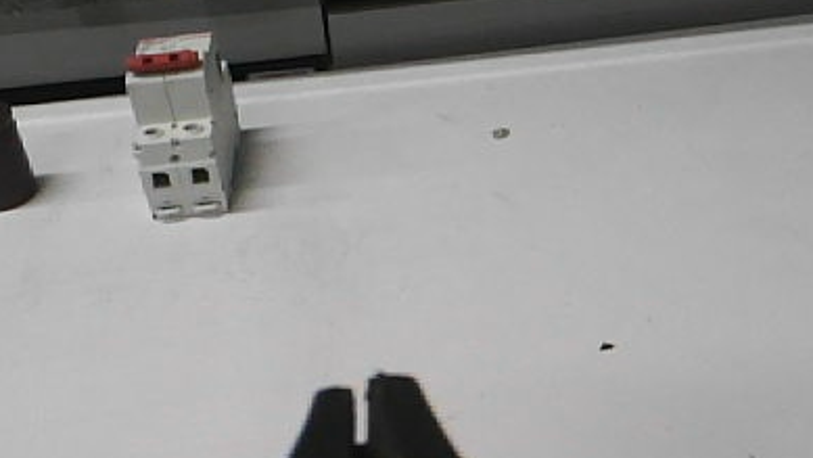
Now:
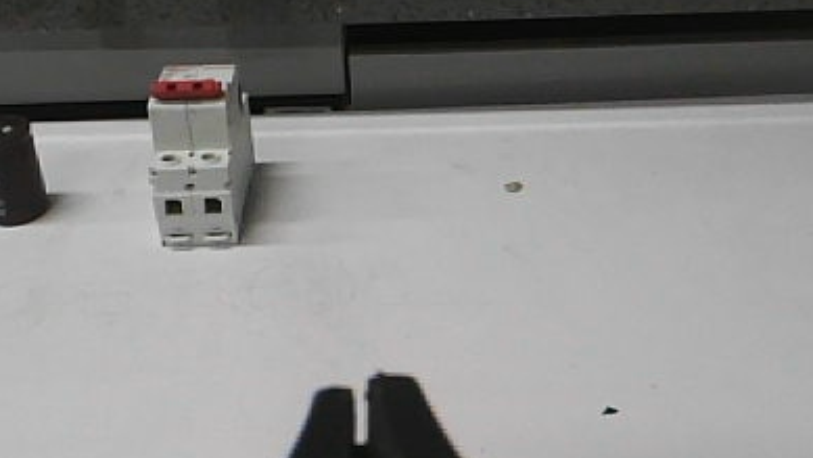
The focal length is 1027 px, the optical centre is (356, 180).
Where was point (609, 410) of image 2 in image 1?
[605, 346]
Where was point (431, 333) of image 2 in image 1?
[426, 285]
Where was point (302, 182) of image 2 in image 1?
[288, 146]
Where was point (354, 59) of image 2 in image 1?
[333, 18]
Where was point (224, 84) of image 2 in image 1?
[201, 53]
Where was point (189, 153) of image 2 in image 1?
[171, 125]
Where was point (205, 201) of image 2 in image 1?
[192, 172]
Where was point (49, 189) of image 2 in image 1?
[36, 171]
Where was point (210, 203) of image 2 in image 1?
[197, 174]
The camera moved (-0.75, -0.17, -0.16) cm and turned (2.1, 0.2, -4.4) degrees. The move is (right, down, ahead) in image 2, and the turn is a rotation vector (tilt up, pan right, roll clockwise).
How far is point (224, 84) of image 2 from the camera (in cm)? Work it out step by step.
In image 1: (201, 53)
Lens distortion: small
Without the rotation = (201, 53) rotated by (-2.1, -0.2, 4.4) degrees = (207, 79)
Disparity in x = 207 - 224 = -17 px
Pixels from centre = 207 - 356 = -149 px
Depth = (focal length × move right - pixels from centre × move ahead) / disparity = (1027 × (-0.75) - (-149) × (-0.16)) / (-17) = (-770.25 - 23.84) / (-17) = -794.09 / (-17) = 46.7 cm
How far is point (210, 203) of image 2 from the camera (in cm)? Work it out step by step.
In image 1: (197, 174)
Lens distortion: small
Without the rotation = (197, 174) rotated by (-2.1, -0.2, 4.4) degrees = (193, 199)
Disparity in x = 193 - 210 = -17 px
Pixels from centre = 193 - 356 = -163 px
Depth = (focal length × move right - pixels from centre × move ahead) / disparity = (1027 × (-0.75) - (-163) × (-0.16)) / (-17) = (-770.25 - 26.08) / (-17) = -796.33 / (-17) = 46.8 cm
